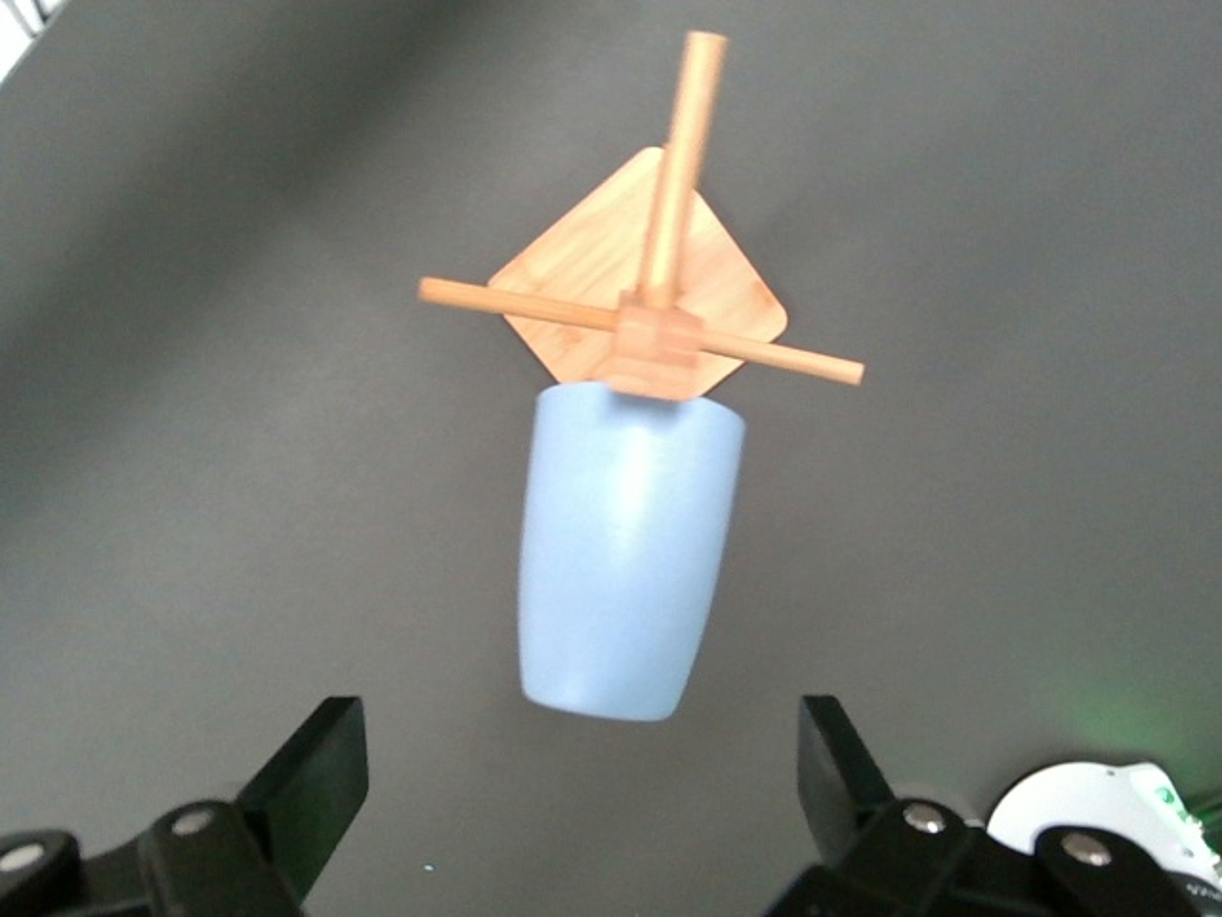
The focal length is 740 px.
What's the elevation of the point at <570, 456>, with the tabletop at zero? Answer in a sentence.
It's 32.8 cm up.
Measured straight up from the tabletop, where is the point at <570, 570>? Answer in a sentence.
Its height is 34.0 cm.
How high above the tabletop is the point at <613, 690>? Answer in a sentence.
It's 34.9 cm up.
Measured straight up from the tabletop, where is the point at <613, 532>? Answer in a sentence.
Its height is 34.1 cm.
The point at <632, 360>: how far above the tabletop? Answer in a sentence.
It's 35.3 cm up.
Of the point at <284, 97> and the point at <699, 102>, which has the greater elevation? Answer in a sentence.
It's the point at <699, 102>.
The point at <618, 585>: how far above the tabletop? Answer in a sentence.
Its height is 34.4 cm.
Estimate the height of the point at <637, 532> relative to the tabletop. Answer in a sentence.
Its height is 34.1 cm.
